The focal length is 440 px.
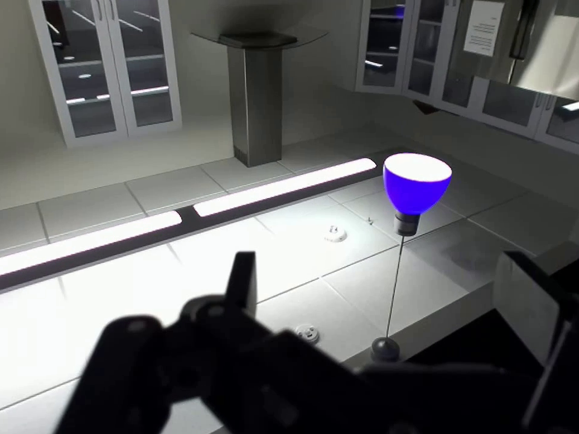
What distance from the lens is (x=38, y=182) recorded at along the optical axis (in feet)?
10.827

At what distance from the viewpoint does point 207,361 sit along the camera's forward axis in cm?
11.5

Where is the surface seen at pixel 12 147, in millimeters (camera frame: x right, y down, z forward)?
(-1932, -482, 3099)

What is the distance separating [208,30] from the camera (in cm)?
340.6

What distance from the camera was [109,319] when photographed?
2.276 meters

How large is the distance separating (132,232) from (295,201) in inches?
35.12

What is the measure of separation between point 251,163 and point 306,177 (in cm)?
138.2

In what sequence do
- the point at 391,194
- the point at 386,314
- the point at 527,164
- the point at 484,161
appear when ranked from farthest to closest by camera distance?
1. the point at 484,161
2. the point at 527,164
3. the point at 386,314
4. the point at 391,194

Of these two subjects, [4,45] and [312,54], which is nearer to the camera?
[4,45]

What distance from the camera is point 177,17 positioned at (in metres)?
3.245

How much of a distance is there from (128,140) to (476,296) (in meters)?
2.666

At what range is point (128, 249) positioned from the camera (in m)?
2.088

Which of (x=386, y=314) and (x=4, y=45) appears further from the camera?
(x=4, y=45)

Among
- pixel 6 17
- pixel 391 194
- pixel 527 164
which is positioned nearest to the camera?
pixel 391 194

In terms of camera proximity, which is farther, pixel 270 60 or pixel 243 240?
pixel 270 60

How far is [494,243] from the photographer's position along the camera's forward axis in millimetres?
2851

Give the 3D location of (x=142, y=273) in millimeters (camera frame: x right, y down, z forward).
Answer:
(-854, 331, 2569)

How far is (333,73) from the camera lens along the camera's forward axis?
13.614ft

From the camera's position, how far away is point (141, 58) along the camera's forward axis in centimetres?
316.6

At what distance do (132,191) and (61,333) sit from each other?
1564 mm

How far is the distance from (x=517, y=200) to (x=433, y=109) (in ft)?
3.872

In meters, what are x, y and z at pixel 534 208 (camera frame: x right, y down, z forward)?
(1.773, -0.059, 3.200)

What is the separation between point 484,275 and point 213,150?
2.453m
